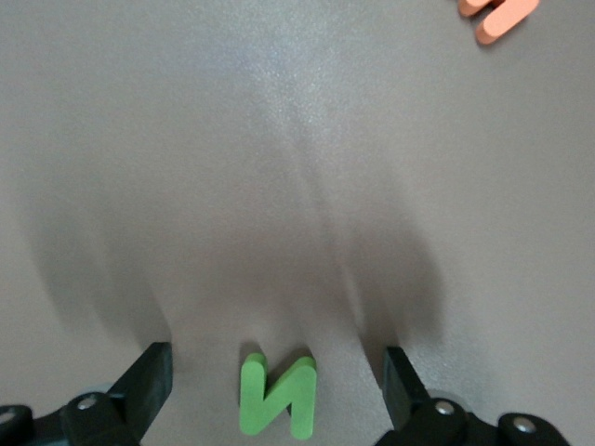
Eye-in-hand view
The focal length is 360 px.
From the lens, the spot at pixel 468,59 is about 13 cm away.
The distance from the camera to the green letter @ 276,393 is 14 cm.
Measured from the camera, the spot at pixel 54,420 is 10 cm away.
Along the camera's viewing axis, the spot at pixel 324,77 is 13 cm out.
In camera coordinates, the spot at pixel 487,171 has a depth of 14 cm.
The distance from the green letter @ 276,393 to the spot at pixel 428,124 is 12 cm.
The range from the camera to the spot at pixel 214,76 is 14 cm.
